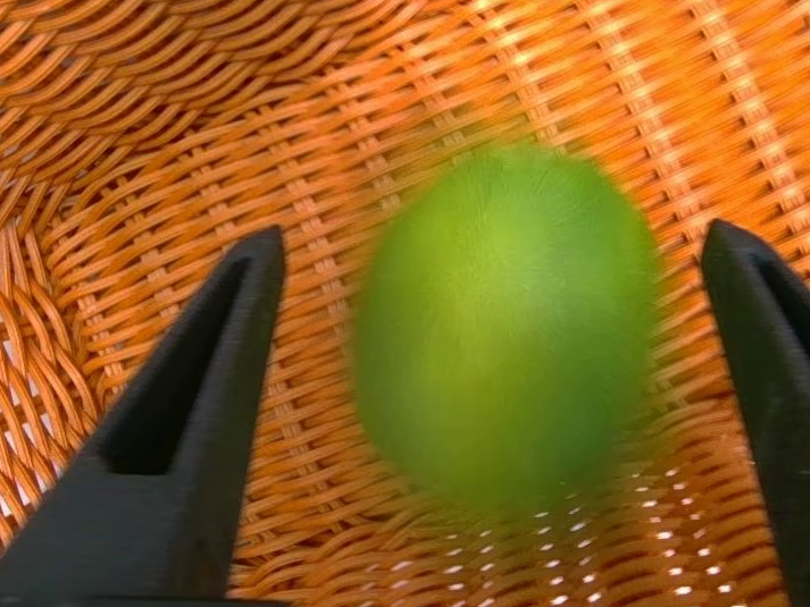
If the green fruit at (562, 302) were pushed a little toward the left edge of the frame, would it get farther from the centre?

no

When the orange basket at (93, 67) is dragged toward the photo's centre, which side of it leads, left or right?

right

If the green fruit at (562, 302) were slid straight up to the top edge of the photo, would it still be in the left half?

no

